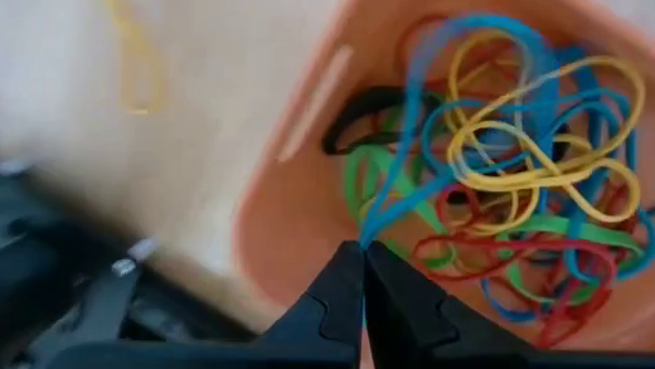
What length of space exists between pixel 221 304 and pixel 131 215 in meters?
0.084

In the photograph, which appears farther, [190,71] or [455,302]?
[190,71]

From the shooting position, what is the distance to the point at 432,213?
0.179 m

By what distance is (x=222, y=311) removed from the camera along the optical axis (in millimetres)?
275

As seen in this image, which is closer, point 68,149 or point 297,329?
point 297,329

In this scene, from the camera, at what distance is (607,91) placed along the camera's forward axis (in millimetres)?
158

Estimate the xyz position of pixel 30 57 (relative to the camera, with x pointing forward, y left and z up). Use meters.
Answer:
(0.234, 0.177, 0.076)

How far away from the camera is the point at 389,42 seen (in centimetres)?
18.2

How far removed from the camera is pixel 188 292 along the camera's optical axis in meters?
0.274

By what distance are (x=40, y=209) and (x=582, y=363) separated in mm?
300

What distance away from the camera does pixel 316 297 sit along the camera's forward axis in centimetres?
7.2

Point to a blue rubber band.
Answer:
[397,205]

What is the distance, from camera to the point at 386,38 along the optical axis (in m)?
0.181

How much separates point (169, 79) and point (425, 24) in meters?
0.135

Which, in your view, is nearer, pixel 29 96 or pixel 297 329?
pixel 297 329

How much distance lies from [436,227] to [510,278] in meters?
0.052

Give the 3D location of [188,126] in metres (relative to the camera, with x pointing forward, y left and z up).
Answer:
(0.227, 0.079, 0.033)

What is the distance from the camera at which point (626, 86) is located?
15.8cm
